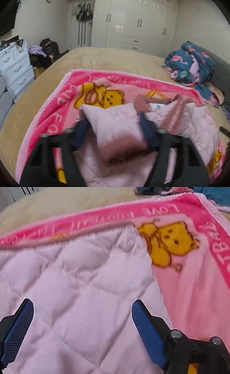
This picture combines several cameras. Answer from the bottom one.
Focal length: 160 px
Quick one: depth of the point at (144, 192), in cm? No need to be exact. 58
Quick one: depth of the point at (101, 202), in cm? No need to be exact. 65
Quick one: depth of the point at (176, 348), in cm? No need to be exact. 7
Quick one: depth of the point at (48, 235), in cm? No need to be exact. 50
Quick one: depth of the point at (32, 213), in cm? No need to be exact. 79
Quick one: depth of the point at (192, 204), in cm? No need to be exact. 46
